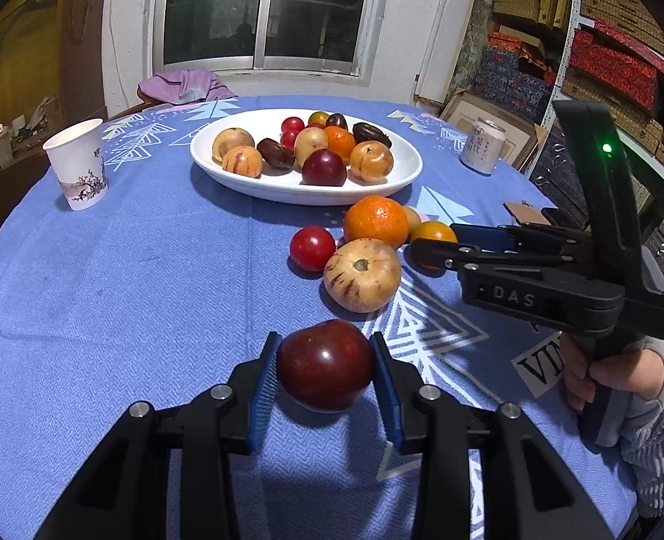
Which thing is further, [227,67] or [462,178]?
[227,67]

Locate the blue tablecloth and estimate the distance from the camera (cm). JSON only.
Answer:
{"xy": [126, 281], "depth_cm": 15.4}

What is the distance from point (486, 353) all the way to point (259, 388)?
15.4 cm

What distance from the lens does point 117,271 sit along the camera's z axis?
0.518 ft

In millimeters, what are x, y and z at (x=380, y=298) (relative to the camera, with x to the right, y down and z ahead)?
(28, 16, 156)

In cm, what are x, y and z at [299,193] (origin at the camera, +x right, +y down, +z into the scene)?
(-2.4, -5.7, 20.0)

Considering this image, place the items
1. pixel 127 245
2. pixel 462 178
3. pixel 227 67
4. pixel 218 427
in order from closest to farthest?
1. pixel 218 427
2. pixel 127 245
3. pixel 462 178
4. pixel 227 67

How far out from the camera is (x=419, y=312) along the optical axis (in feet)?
0.588

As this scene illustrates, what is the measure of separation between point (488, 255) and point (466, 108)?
61.39 inches

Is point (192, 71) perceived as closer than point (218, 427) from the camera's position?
No

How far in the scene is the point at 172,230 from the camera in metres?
0.196

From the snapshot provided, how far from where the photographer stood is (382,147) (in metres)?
0.257

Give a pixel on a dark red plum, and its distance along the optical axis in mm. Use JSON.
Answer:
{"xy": [325, 365], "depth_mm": 93}

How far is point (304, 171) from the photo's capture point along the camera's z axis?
0.752 feet

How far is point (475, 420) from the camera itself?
6.4cm

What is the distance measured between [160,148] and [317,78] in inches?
47.41

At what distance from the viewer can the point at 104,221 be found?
191mm

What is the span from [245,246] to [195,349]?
0.285 feet

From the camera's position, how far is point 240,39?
38.98 inches
